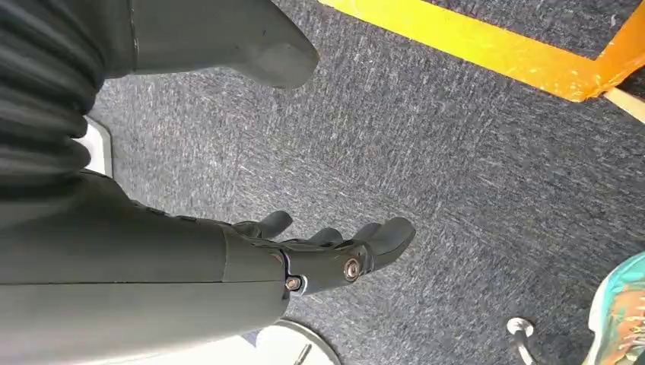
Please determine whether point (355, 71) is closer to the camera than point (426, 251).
yes
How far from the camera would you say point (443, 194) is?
63.6 cm
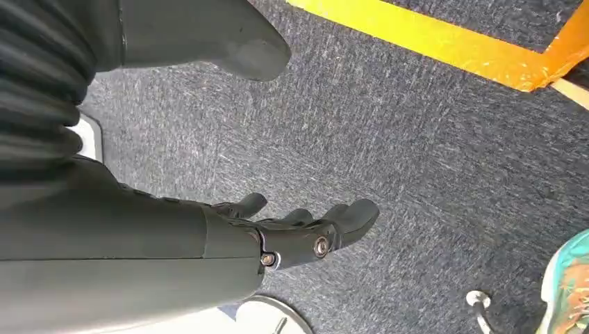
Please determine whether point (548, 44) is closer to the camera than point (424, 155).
yes
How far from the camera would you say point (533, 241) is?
57.6 cm
